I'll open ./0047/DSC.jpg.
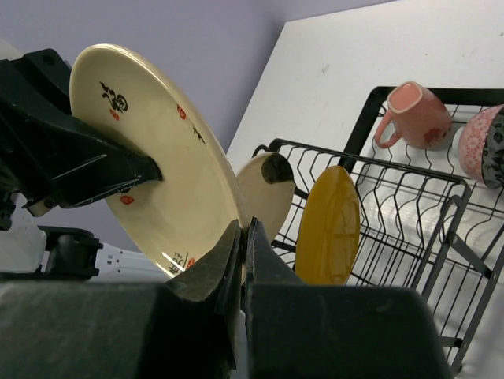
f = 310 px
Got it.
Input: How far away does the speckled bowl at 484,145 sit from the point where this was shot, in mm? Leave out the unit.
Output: 384
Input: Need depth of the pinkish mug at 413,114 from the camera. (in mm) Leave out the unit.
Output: 463
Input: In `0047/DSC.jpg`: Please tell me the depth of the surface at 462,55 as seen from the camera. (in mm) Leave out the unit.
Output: 561
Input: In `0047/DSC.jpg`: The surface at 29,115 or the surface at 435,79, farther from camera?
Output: surface at 435,79
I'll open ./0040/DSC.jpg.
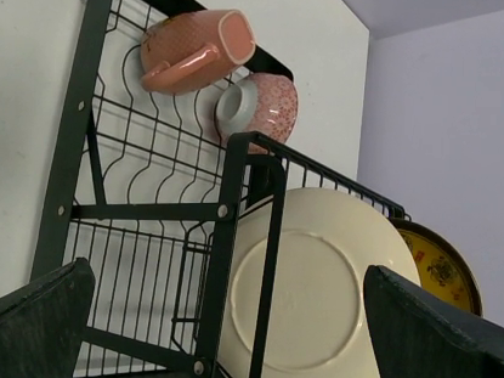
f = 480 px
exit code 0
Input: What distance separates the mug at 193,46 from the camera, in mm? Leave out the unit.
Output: 472
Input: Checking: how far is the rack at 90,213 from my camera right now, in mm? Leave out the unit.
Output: 388
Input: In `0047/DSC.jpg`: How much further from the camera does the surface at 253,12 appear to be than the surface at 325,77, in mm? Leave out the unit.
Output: 173
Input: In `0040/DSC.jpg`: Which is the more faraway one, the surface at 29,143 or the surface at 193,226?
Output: surface at 193,226
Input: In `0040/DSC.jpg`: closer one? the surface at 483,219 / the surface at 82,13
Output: surface at 82,13
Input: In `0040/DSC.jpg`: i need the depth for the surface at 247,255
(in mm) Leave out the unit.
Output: 314
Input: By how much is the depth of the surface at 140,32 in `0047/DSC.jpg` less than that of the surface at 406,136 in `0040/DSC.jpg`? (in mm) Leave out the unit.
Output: 209
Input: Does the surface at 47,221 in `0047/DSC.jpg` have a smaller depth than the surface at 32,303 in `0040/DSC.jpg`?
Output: No.
